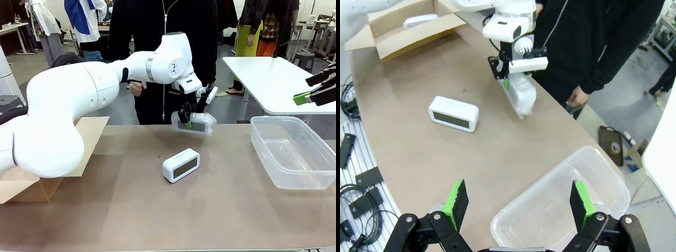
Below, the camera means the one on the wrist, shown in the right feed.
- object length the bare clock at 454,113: 140 mm
